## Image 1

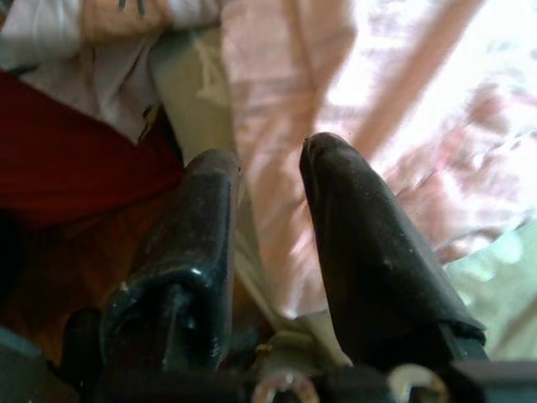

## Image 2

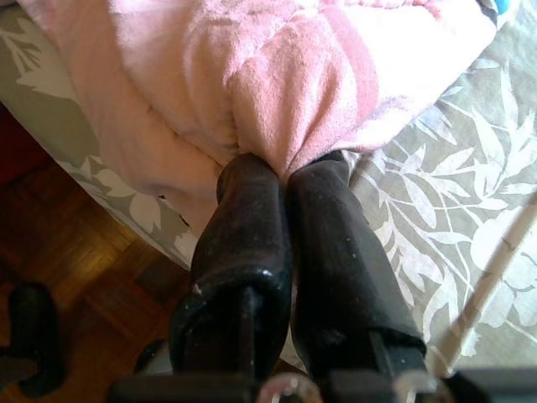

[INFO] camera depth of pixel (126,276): 64.0 centimeters
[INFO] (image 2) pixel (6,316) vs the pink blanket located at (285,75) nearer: The pink blanket located at (285,75)
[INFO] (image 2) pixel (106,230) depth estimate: 64.5 centimeters
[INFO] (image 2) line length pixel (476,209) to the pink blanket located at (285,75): 25.4 centimeters
